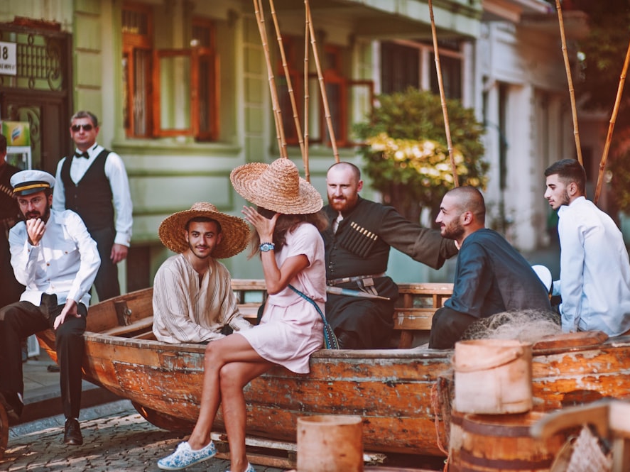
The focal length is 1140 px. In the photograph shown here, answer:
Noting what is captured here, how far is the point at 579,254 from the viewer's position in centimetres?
606

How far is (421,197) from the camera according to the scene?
14212 mm

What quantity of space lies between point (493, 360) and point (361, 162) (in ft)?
40.2

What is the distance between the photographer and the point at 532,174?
2415 cm

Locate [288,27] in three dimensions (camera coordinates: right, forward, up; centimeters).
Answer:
(-34, 1470, 269)

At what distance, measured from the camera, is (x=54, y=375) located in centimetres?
876

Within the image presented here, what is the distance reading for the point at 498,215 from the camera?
66.2ft

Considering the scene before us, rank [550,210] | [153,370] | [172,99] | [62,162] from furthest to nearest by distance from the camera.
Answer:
[550,210]
[172,99]
[62,162]
[153,370]

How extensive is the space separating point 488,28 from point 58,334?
1608 cm

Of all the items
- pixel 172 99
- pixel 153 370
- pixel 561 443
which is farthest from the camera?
pixel 172 99

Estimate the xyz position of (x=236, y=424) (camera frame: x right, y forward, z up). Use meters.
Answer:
(-0.38, 5.62, -0.93)

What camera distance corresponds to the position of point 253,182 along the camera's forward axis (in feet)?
20.2

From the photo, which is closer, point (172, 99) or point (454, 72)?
point (172, 99)

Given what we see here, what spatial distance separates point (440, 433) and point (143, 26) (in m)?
8.03

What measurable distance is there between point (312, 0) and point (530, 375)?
10.1 metres

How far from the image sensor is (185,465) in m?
5.65

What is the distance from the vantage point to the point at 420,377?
18.0 ft

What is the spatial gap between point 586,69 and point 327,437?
17.9 m

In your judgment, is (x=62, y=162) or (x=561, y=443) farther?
(x=62, y=162)

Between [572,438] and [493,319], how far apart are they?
1.29m

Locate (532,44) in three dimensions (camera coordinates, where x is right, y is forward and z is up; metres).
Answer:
(4.57, 23.96, 4.03)

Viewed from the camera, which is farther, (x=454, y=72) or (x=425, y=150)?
(x=454, y=72)

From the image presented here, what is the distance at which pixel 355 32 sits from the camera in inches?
649
